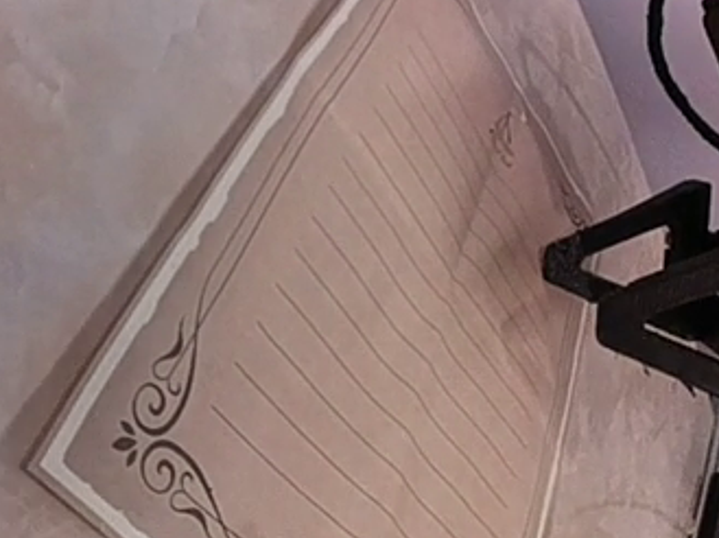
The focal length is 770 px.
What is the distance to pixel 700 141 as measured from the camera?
20.36 inches

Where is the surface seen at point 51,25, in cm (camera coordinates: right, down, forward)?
(-6.2, -4.9, 14.3)

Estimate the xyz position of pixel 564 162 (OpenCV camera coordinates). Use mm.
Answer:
(98, -49, 357)

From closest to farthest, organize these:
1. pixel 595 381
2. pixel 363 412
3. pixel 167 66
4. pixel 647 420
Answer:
pixel 167 66
pixel 363 412
pixel 595 381
pixel 647 420

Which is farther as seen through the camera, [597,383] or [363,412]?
[597,383]

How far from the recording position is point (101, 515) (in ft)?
0.436

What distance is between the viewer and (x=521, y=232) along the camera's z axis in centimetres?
30.0

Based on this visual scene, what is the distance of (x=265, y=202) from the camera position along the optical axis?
0.185m

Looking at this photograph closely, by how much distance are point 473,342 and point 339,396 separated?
7.3 centimetres

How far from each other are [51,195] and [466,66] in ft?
0.637

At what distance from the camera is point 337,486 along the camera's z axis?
0.611 ft

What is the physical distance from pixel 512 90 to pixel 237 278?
7.61 inches

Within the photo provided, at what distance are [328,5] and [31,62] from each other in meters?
0.110

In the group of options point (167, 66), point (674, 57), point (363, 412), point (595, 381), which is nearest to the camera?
point (167, 66)

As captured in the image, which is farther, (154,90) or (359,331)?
(359,331)

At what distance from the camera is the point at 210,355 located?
163 mm

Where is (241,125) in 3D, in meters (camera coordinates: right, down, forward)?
(-0.028, -0.035, 0.183)

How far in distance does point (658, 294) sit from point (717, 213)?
0.352 metres

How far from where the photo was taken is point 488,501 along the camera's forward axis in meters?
0.242

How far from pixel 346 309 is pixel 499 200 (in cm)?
10.9

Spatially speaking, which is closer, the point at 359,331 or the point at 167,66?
the point at 167,66

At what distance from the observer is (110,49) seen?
15.4 centimetres

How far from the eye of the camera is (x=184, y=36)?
0.568 feet
